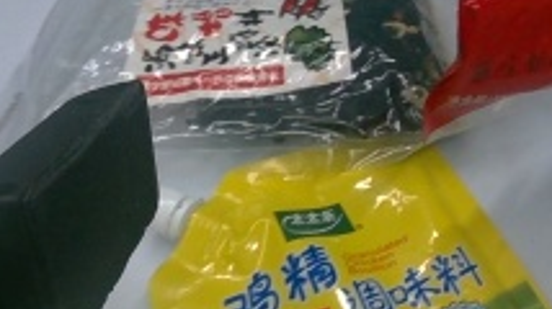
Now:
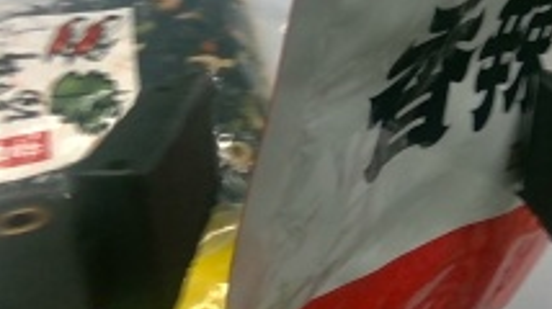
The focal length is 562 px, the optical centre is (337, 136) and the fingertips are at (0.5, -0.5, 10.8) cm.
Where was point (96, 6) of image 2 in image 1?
out of view
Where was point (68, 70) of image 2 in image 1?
[296, 24]
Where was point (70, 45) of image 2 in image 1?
[296, 6]
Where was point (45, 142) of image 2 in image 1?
[281, 72]
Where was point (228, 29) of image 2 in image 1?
[413, 4]
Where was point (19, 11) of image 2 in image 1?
out of view
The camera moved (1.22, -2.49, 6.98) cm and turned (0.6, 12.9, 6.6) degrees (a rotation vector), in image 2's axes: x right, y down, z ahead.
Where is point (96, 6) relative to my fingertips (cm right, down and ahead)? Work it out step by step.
In image 1: out of view, so can't triangulate
Depth ≈ 27.2 cm
Right of the camera ≈ -11.8 cm
Down from the camera ≈ -6.4 cm
Offset = (right, down, depth) - fingertips = (-11.8, -6.4, 27.2) - (0.5, -0.5, 10.8) = (-12.3, -5.9, 16.4) cm
Would closing now pinch that exact spot? no
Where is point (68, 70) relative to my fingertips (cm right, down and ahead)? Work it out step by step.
In image 1: (296, 24)
Lens distortion: small
Without the rotation = (296, 24) rotated by (-0.6, -12.9, -6.6) degrees = (152, 38)
Shift in x = 152 - 68 = 84 px
Pixels from centre = 152 - 337 = -185 px
Depth = (focal length * move right - pixels from centre * move ahead) / shift = (562 * 1.22 - (-185) * 6.98) / 84 = (685.64 - (-1291.3)) / 84 = 1976.94 / 84 = 23.5 cm
Right of the camera = (x - centre x) * depth / focal length = (68 - 337) * 23.5 / 562 = -11.2 cm
Down from the camera = (y - centre y) * depth / focal length = (70 - 136) * 23.5 / 562 = -2.8 cm
Offset = (right, down, depth) - fingertips = (-11.2, -2.8, 23.5) - (0.5, -0.5, 10.8) = (-11.7, -2.3, 12.7) cm
Would closing now pinch that exact spot? no
